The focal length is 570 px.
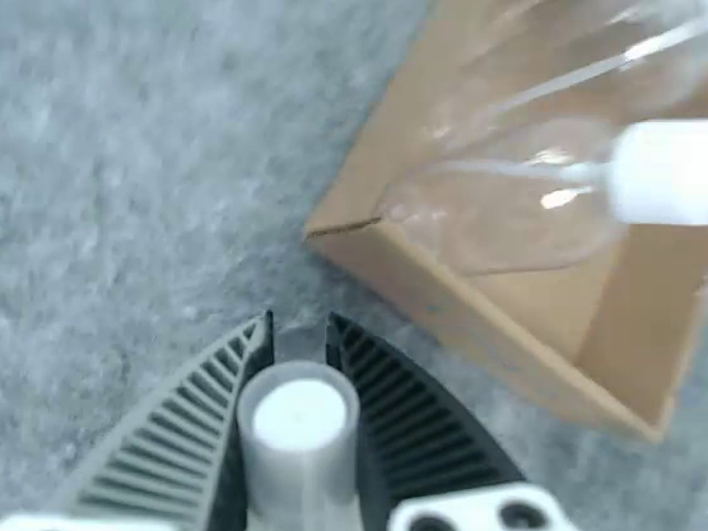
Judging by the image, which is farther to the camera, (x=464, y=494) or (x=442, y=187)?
(x=442, y=187)

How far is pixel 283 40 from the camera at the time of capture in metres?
0.213

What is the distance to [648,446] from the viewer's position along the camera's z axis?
28.6 cm

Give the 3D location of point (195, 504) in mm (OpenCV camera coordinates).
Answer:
(-22, 34, 81)

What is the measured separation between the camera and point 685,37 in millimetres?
157

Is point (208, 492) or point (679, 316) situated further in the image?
point (679, 316)

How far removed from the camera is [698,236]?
26.8 centimetres

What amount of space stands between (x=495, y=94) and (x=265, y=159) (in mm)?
111

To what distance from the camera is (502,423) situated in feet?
0.804

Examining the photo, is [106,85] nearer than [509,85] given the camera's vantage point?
Yes

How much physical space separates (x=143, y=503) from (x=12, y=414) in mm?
112

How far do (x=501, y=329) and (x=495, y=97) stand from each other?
11.8cm

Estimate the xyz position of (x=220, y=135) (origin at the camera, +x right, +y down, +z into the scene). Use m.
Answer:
(-0.046, -0.045, 0.200)

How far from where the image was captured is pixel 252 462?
0.096 m

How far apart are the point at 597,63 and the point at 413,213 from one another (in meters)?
0.072

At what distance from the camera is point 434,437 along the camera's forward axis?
0.092 metres

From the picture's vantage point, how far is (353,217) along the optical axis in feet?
0.567

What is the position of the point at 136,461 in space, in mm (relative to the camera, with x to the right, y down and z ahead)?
(-33, 30, 86)

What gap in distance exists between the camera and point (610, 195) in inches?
5.36

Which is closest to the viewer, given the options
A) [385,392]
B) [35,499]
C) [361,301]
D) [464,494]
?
[464,494]

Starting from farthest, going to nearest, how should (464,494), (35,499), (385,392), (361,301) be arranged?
(361,301), (35,499), (385,392), (464,494)

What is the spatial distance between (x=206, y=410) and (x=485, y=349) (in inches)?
5.33

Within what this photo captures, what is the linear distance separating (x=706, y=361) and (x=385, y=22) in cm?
24.4
